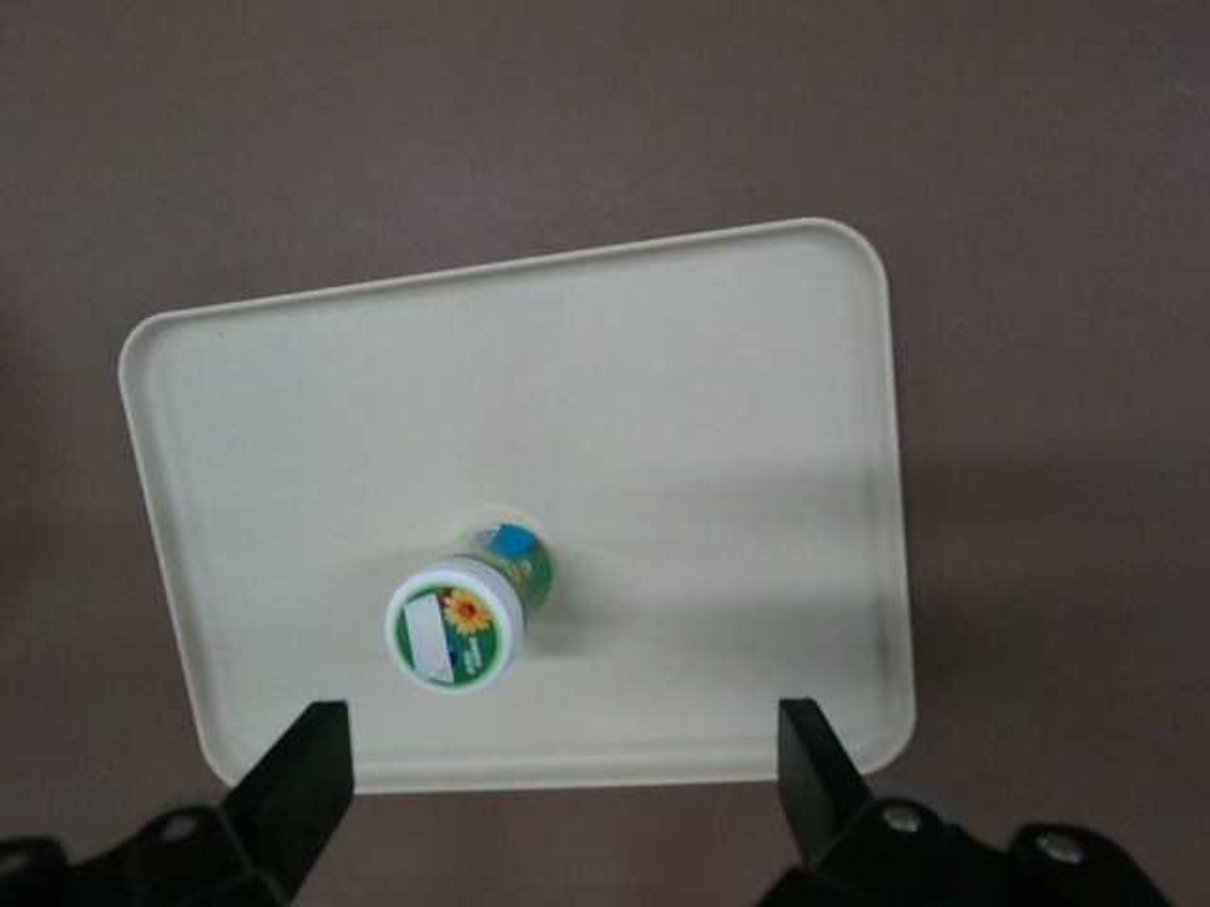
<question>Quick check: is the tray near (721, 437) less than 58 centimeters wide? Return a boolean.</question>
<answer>true</answer>
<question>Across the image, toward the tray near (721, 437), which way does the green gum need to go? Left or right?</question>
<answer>right</answer>
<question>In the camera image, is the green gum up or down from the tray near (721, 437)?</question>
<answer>down</answer>
